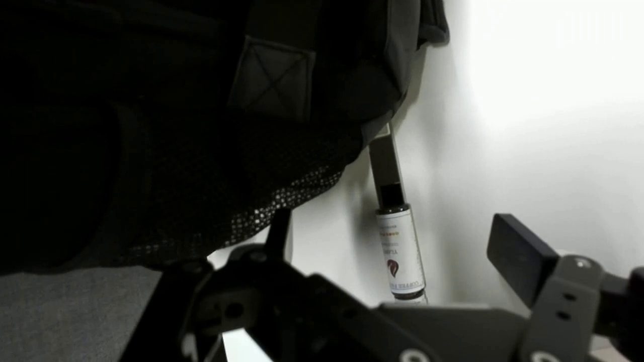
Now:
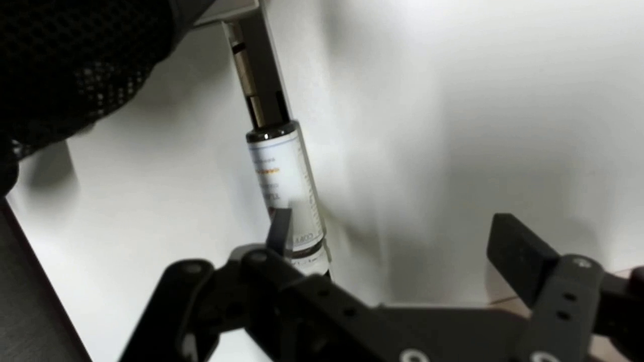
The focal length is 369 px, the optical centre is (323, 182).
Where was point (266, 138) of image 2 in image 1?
[390, 212]
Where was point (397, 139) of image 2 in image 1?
[479, 218]
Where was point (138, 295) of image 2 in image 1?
hidden
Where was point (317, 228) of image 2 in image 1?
[421, 278]
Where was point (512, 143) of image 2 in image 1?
[565, 224]
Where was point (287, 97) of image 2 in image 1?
[403, 188]
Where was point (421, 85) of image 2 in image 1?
[495, 183]
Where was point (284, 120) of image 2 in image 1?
[401, 203]
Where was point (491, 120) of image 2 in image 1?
[548, 208]
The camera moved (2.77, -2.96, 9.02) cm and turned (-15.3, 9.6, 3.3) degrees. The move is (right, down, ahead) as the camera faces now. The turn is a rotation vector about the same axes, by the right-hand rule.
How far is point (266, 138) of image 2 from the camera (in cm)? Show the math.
In image 1: (390, 212)
Lens distortion: small
Without the rotation = (390, 212) rotated by (15.3, -9.6, -3.3) degrees = (326, 111)
Shift in x = 326 − 266 = 60 px
Pixels from centre = 326 − 323 = 3 px
Depth = (focal length × move right − pixels from centre × move ahead) / shift = (369 × 2.77 − 3 × 9.02) / 60 = (1022.13 − 27.06) / 60 = 995.07 / 60 = 16.6 cm
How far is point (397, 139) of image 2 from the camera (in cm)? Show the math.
In image 1: (479, 218)
Lens distortion: small
Without the rotation = (479, 218) rotated by (15.3, -9.6, -3.3) degrees = (410, 112)
Shift in y = 112 − 139 = -27 px
Pixels from centre = 112 − 182 = -70 px
Depth = (focal length × move down − pixels from centre × move ahead) / shift = (369 × (-2.96) − (-70) × 9.02) / (-27) = (-1092.24 − (-631.4)) / (-27) = -460.84 / (-27) = 17.1 cm
